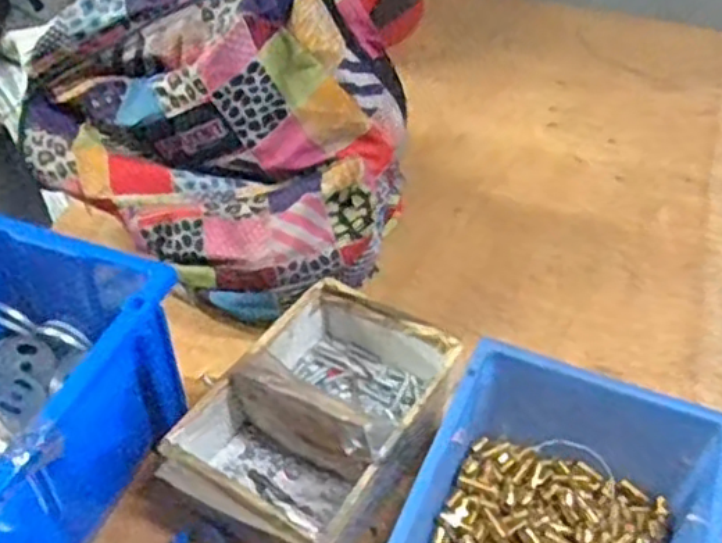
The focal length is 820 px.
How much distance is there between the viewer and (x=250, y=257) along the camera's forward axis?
0.720m

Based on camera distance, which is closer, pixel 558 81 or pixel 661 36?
pixel 558 81

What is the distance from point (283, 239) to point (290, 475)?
0.202 m

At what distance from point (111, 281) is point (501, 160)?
55.0 cm

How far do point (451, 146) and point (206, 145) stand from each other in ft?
1.234

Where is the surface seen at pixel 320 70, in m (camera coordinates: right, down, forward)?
(-0.034, -0.168, 0.707)

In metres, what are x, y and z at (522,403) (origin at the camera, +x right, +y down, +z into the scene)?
(0.129, 0.105, 0.647)

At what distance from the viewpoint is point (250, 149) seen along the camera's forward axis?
733 mm

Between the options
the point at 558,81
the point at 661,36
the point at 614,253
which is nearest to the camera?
the point at 614,253

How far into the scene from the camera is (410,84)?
1095 mm

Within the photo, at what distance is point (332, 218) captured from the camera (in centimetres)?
72.9

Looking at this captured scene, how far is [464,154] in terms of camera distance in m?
1.013

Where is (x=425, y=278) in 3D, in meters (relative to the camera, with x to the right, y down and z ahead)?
(0.069, 0.008, 0.874)

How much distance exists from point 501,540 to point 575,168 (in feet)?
1.687

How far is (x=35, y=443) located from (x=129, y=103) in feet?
1.150

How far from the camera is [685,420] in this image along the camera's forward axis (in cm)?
58.1

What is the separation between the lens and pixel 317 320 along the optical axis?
2.474 ft

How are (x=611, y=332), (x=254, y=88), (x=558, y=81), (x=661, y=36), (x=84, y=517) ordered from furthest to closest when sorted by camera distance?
(x=661, y=36), (x=558, y=81), (x=611, y=332), (x=254, y=88), (x=84, y=517)

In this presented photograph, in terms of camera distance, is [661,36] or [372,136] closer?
[372,136]

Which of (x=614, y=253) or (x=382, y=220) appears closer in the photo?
(x=382, y=220)

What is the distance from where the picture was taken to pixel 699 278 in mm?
853

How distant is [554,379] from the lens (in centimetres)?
62.0

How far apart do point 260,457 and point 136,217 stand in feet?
0.772
